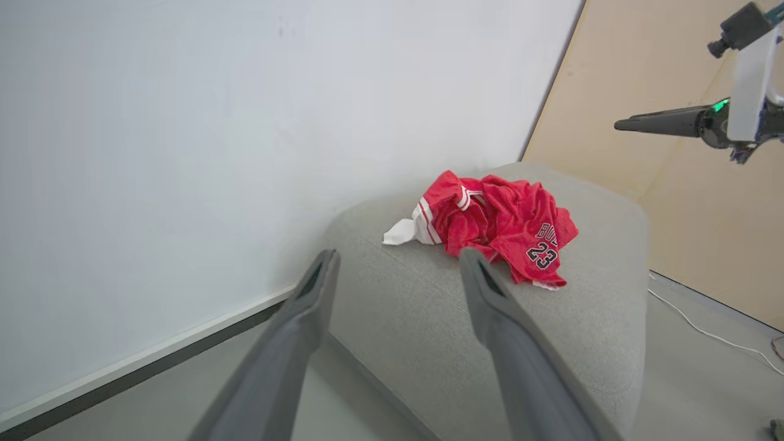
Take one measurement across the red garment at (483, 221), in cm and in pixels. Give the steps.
Actual size ≈ 23.1 cm
Opposite edges: (417, 206), (567, 242)
Apparent size = sqrt((567 - 417)^2 + (242 - 206)^2) = 154 px
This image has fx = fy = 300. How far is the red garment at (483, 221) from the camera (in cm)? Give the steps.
Distance = focal length * actual size / apparent size = 300 * 23.1 / 154 = 45.0 cm
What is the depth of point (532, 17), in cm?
99.0
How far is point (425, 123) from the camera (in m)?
0.83
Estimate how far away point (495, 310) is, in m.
0.08
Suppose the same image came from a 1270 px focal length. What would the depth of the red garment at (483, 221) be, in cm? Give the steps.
Distance = focal length * actual size / apparent size = 1270 * 23.1 / 154 = 190.5 cm
